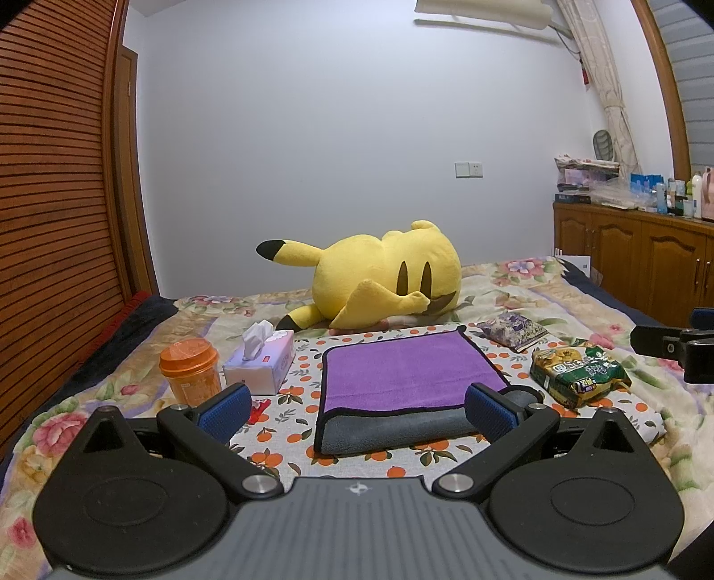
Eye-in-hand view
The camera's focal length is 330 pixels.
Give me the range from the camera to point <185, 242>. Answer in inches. 72.4 in
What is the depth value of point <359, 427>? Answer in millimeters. 401 mm
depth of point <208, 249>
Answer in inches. 73.4 in
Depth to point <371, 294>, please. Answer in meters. 0.743 m
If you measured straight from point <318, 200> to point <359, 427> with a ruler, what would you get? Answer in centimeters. 162.6 cm
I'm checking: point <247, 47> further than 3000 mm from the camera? No
